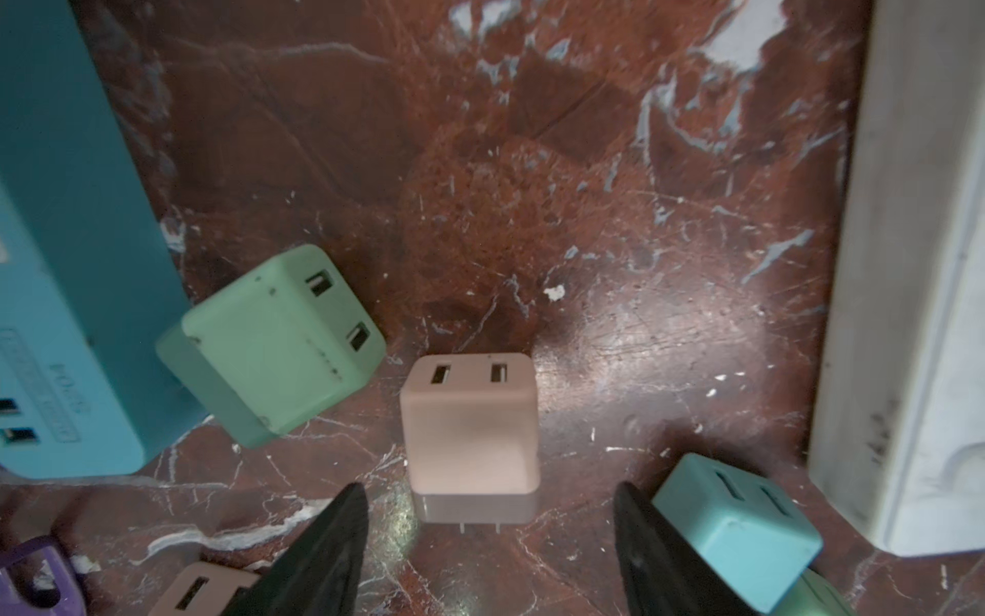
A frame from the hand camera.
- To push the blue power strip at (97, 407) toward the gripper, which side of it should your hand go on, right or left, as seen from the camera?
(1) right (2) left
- 2
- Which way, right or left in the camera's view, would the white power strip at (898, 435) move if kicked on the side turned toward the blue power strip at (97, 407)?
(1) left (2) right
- 2
